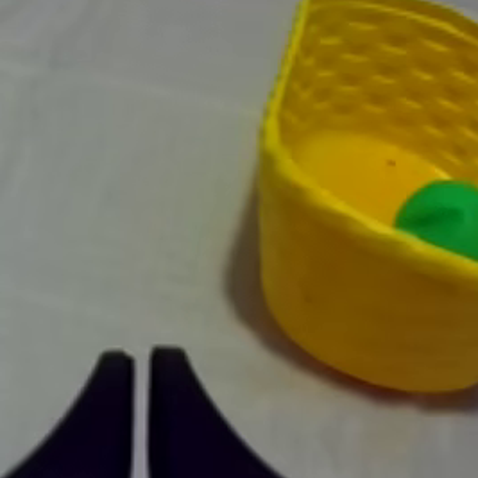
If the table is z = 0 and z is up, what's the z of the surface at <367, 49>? Its height is 2.6 inches.
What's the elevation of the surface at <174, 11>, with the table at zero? It's 0.0 inches up.
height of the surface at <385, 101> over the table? It's 1.4 inches up.
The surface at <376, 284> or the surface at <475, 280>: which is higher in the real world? The surface at <475, 280> is higher.
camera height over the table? The camera is at 10.3 inches.
